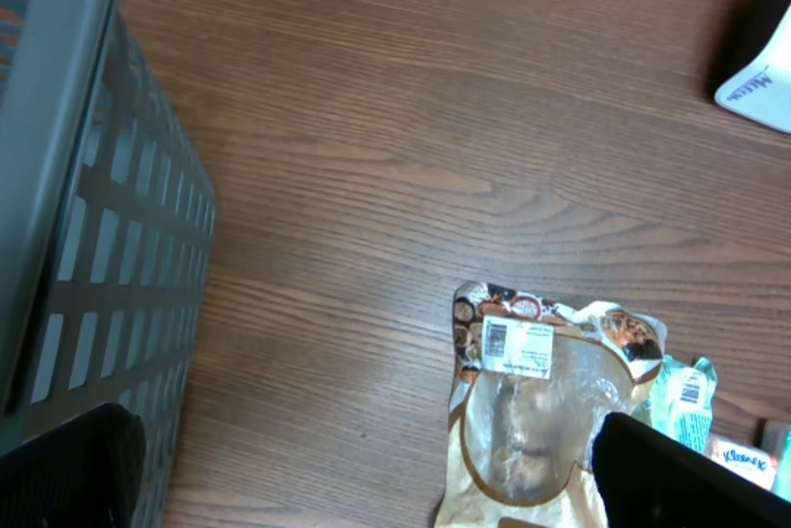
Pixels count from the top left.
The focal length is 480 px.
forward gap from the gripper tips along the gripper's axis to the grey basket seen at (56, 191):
1.1 in
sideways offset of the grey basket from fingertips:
left by 2.6 in
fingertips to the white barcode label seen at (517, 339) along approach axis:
8.4 in
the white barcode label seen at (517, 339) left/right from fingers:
right by 4.3 in
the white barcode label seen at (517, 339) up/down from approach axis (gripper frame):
down by 5.0 in
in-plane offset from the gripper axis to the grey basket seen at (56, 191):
left by 2.6 in, up by 1.6 in
